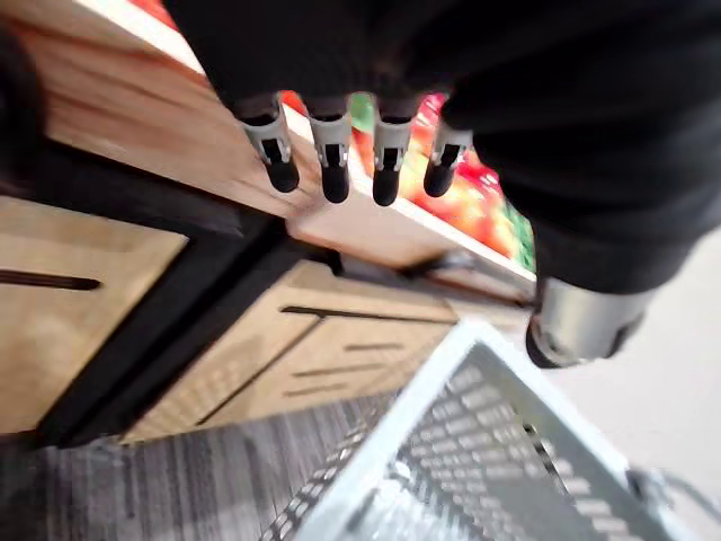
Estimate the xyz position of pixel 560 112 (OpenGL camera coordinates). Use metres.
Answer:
(0.030, 0.026, -0.053)

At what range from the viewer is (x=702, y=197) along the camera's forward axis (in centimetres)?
6.3

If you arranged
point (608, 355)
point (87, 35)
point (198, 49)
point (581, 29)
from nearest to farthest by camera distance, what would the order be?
point (581, 29) → point (198, 49) → point (87, 35) → point (608, 355)

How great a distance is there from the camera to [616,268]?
82mm

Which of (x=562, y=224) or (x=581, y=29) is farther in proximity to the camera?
(x=562, y=224)

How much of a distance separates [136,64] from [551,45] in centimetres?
11.0

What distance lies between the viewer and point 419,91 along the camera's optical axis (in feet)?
0.214

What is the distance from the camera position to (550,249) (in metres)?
0.089

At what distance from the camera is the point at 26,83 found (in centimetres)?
9.3

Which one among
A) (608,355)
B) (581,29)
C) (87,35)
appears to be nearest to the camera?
(581,29)

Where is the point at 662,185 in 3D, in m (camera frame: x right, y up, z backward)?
(0.052, 0.017, -0.060)

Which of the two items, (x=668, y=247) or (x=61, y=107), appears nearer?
(x=668, y=247)

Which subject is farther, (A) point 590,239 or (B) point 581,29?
(A) point 590,239

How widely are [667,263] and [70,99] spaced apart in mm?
167

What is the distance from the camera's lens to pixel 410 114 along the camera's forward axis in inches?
4.13

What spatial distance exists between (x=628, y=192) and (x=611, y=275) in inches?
1.17

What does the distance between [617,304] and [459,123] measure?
2.67 inches

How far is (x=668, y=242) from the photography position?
7.3 cm

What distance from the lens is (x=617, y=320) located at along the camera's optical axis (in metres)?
0.099

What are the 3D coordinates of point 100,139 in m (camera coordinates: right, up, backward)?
(-0.090, 0.048, -0.114)

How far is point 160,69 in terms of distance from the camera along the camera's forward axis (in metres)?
0.101

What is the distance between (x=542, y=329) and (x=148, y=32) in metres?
0.158
